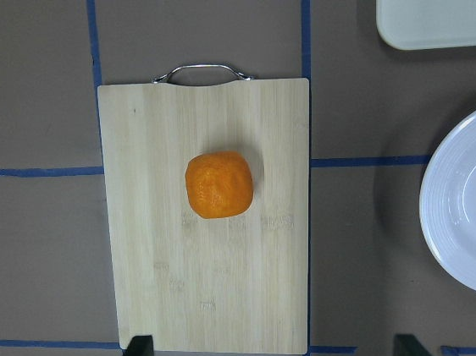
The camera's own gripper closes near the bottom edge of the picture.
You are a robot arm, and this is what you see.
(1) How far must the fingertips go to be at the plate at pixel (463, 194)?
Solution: about 373 millimeters
